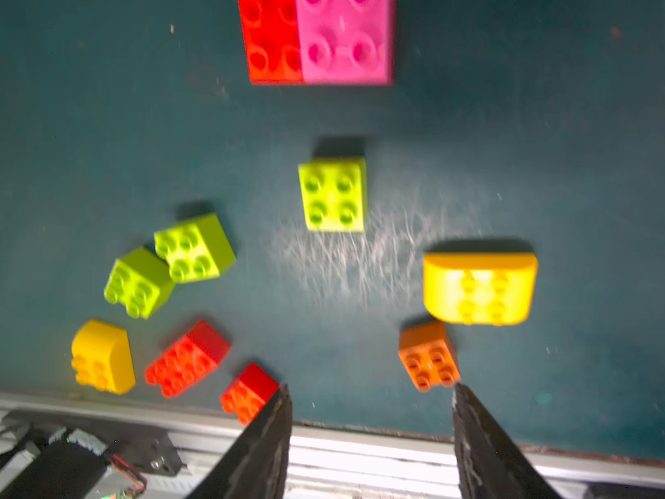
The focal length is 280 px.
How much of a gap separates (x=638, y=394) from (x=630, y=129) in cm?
17.1

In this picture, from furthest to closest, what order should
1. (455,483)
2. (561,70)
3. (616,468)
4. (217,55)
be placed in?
1. (455,483)
2. (616,468)
3. (217,55)
4. (561,70)

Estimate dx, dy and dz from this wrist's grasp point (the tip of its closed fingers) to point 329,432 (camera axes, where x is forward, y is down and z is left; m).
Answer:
(0.173, 0.111, 0.012)

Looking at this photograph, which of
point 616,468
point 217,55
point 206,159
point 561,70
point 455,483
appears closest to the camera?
point 561,70

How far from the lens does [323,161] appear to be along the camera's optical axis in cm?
15.9

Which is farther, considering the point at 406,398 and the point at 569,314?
the point at 406,398

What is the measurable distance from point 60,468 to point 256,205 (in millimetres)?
329

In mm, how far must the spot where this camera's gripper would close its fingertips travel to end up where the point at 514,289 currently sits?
105

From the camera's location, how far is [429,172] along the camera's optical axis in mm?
147

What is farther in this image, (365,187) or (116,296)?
(116,296)

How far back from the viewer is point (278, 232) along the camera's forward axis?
0.610 feet

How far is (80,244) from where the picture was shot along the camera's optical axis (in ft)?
0.759

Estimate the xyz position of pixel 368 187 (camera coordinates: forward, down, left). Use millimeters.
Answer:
(159, -33, -21)

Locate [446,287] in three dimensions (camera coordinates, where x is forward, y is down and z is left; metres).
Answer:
(0.154, 0.020, -0.065)

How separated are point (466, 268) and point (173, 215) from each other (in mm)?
189

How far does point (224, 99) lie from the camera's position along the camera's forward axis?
15.9 cm

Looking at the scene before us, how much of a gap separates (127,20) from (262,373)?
0.232 meters

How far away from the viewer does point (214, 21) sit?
0.472 ft

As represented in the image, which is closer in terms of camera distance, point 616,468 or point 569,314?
point 569,314

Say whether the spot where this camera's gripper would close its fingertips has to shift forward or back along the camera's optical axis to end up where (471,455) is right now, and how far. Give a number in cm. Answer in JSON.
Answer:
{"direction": "back", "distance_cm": 1.8}

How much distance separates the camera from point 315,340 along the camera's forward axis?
21.9 cm

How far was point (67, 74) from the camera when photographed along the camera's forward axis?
6.91 inches

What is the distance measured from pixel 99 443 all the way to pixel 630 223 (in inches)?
19.70

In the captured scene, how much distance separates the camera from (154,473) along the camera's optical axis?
1.130 ft

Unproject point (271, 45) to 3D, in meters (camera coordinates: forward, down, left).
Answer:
(0.124, -0.083, 0.026)

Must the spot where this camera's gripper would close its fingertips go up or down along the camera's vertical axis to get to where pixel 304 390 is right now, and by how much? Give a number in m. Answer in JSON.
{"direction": "down", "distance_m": 0.064}

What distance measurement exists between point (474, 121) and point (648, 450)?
26.7 centimetres
